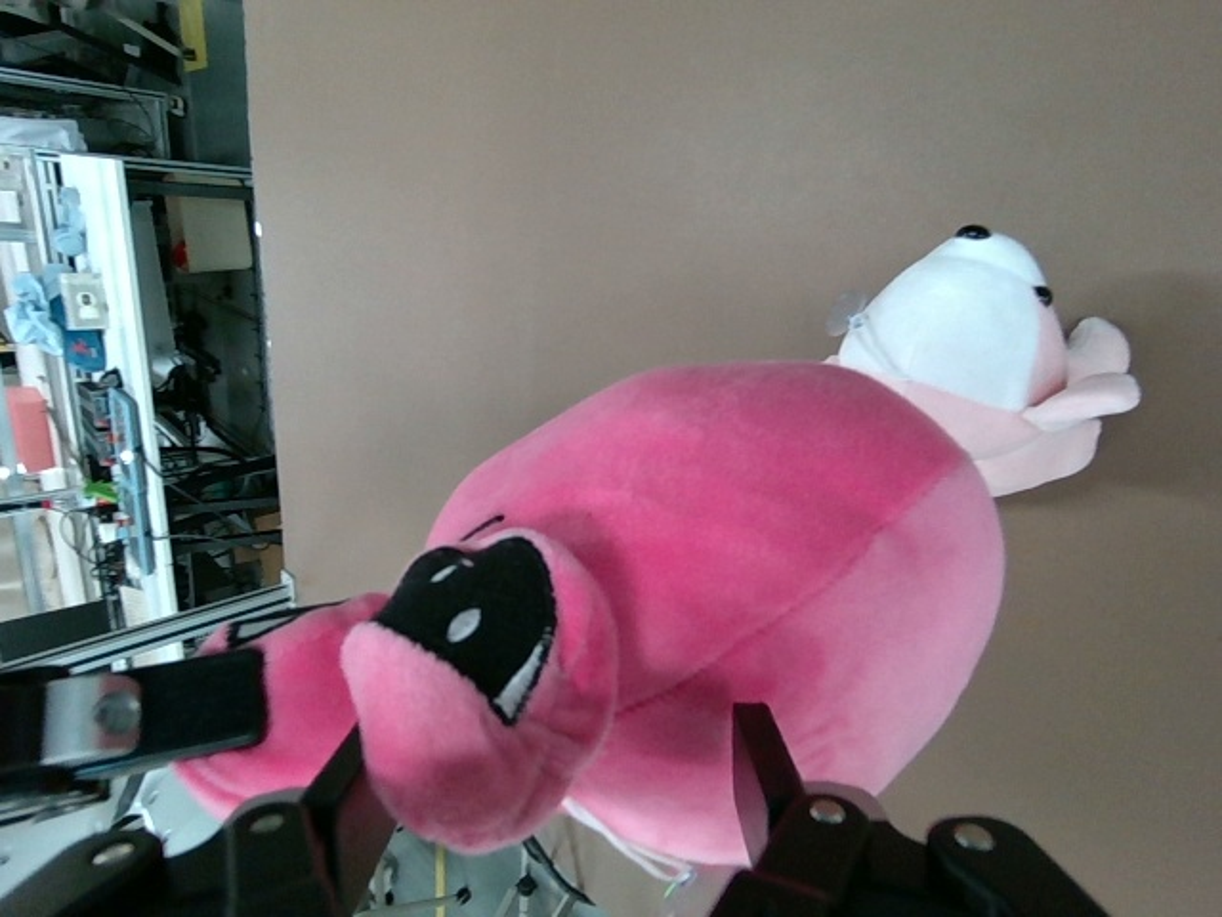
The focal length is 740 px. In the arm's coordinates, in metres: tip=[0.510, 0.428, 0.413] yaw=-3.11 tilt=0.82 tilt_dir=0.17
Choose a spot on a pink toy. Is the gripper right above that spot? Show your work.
Pink toy: pixel (715, 535)
Where the gripper would land: (1080, 456)
Gap right in the image ~ 0.017 m (measured in the arm's xy plane; from this camera angle, the point appears left of the landing spot)
Gap up in the image ~ 0.041 m (measured in the arm's xy plane; from this camera angle, the point appears below the landing spot)
Image right, in the arm's axes = (cos(yaw), sin(yaw)) = (cos(-3.11), sin(-3.11)) = (-1.000, -0.032)
Image up, in the arm's axes = (-sin(yaw), cos(yaw)) = (0.032, -1.000)
Move = gap right * image right + gap up * image up = 0.017 * (-1.000, -0.032) + 0.041 * (0.032, -1.000) = (-0.016, -0.042) m
Target = tip + move = (0.510, 0.428) + (-0.016, -0.042) = (0.494, 0.386) m
Length of the move = sqrt((-0.016)**2 + (-0.042)**2) = 0.045 m
Lined up (within 0.02 m)? 0.045 >= 0.02, so no
